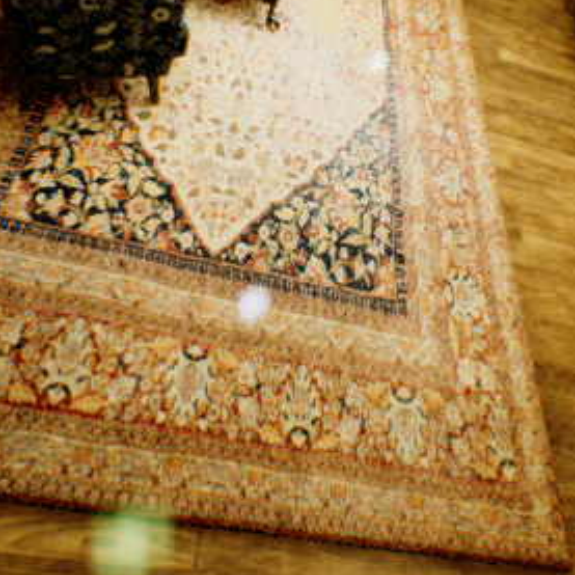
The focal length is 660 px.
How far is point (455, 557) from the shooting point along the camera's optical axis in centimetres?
290

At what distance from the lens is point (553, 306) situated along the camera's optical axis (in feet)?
12.3

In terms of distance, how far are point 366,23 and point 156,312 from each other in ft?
9.37

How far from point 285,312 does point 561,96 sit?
3212mm

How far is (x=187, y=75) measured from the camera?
150 inches

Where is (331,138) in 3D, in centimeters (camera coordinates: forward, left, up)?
(390, -27, 91)

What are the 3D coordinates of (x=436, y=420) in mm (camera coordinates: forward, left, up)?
(3142, -687, -575)

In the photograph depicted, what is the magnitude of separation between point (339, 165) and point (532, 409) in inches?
64.6

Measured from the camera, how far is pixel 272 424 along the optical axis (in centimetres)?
292

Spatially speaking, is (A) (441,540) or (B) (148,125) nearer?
(A) (441,540)

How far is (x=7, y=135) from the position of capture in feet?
10.7

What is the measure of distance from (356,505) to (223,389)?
2.31 ft

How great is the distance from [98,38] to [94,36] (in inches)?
0.9

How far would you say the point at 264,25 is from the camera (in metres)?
4.28

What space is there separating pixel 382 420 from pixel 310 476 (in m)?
0.43

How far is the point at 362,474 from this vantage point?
2914 millimetres

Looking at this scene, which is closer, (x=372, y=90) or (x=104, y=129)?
(x=104, y=129)

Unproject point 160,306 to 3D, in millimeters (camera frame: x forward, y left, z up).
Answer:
(3041, 553, -58)

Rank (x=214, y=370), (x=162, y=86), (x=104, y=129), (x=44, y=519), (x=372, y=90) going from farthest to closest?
(x=372, y=90), (x=162, y=86), (x=104, y=129), (x=214, y=370), (x=44, y=519)

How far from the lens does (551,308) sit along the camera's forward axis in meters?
3.75

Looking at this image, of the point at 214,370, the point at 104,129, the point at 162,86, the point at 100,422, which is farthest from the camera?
the point at 162,86

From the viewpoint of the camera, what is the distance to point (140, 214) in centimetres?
324

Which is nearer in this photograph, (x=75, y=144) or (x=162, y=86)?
(x=75, y=144)
